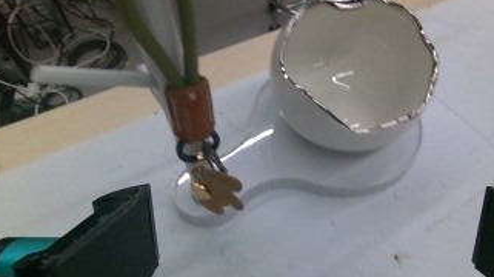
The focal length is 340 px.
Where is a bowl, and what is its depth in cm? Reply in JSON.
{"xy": [354, 62], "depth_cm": 31.6}
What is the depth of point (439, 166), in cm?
31.9
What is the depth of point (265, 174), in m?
0.293
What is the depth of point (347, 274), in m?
0.261
